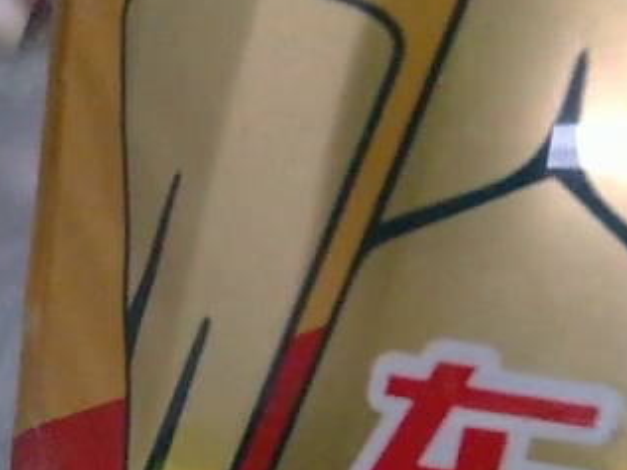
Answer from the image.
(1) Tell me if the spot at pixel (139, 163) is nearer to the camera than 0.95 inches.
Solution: no
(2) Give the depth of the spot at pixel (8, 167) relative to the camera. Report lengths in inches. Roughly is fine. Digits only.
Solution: 14
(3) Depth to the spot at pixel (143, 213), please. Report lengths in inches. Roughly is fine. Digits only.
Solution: 2
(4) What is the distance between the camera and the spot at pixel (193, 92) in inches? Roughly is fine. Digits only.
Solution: 2
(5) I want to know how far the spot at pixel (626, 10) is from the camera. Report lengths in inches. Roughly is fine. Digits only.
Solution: 2
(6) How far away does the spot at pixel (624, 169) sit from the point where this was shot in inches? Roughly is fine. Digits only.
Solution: 2
